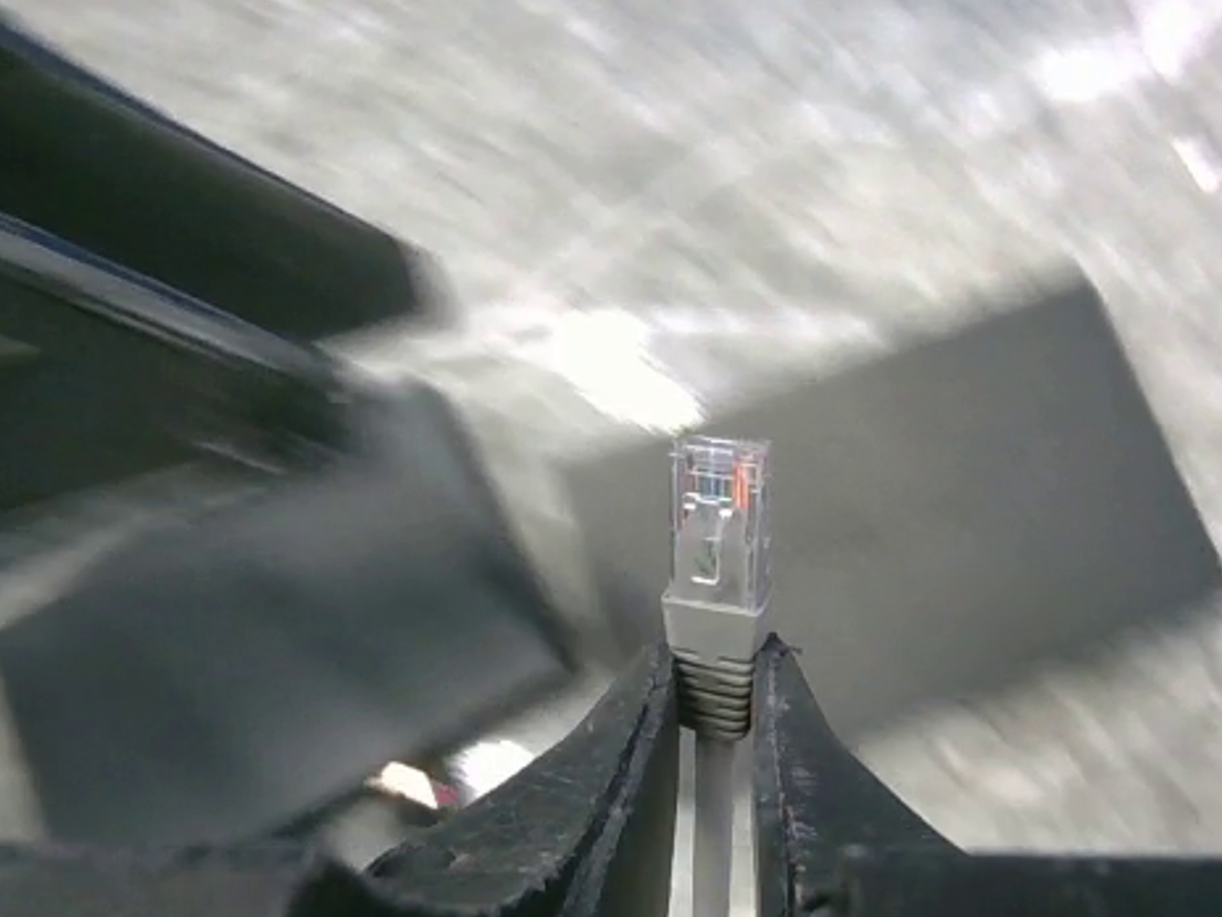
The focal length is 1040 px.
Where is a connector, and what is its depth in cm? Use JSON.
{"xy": [717, 591], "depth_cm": 13.3}
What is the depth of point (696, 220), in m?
0.335
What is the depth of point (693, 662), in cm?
14.0
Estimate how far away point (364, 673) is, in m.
0.294
